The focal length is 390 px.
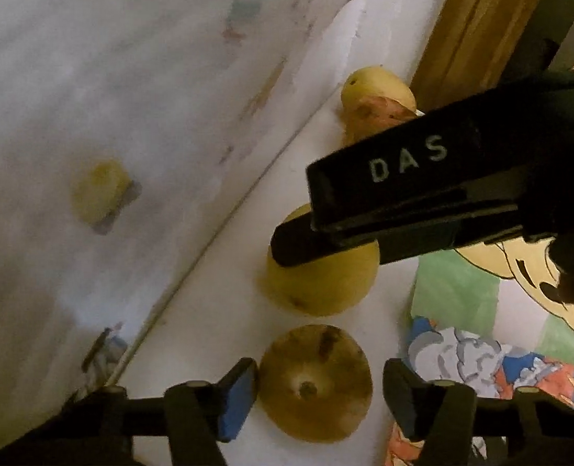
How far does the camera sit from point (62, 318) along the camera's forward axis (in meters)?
0.075

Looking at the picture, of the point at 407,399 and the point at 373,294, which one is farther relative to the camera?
the point at 373,294

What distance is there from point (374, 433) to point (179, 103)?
0.520 feet

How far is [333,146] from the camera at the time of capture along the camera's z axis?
0.298 meters

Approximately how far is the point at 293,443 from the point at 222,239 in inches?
4.60

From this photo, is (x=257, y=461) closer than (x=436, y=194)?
No

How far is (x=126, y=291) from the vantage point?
96 millimetres

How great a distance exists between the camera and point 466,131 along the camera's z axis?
3.41 inches

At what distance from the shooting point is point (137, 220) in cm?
8.9

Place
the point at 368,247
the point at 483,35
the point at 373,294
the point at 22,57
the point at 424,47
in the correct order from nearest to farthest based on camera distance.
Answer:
the point at 22,57 < the point at 368,247 < the point at 373,294 < the point at 483,35 < the point at 424,47

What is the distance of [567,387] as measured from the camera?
0.582 ft

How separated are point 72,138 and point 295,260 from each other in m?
0.117

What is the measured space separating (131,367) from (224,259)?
0.078 m

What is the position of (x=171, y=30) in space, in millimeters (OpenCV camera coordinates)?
(-24, -41, 69)

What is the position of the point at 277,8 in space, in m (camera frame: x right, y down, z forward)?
(-0.004, -0.058, 0.089)

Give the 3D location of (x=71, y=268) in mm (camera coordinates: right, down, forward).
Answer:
(-46, 6, 73)

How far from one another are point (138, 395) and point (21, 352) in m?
0.102

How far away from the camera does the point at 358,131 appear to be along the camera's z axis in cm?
26.0

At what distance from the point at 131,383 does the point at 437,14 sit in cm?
35.3

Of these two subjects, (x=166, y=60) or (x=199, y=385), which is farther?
(x=199, y=385)

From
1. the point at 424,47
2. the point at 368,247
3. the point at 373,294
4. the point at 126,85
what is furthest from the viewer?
the point at 424,47

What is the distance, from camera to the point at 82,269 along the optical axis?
7.7cm

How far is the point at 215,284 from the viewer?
0.653ft
